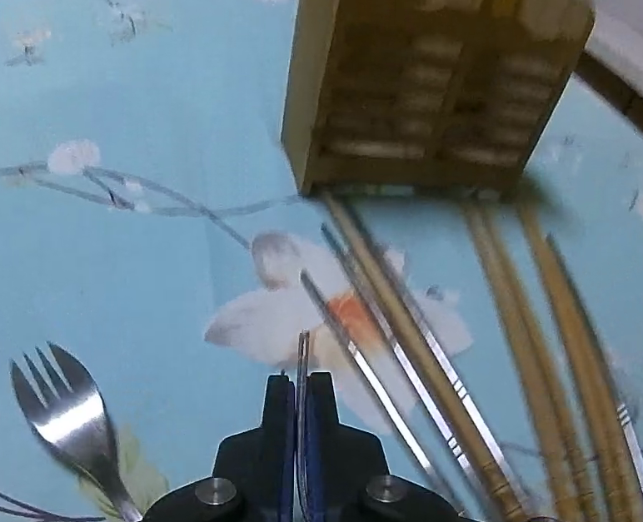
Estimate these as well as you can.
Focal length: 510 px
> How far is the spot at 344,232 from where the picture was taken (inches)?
10.0 inches.
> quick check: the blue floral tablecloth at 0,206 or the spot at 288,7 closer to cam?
The blue floral tablecloth at 0,206.
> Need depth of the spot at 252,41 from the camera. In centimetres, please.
39.5 centimetres.
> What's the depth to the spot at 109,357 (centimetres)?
17.8 centimetres.
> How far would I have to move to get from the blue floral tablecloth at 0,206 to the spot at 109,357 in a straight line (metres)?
0.107 metres.
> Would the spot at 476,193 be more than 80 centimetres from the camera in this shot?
No.
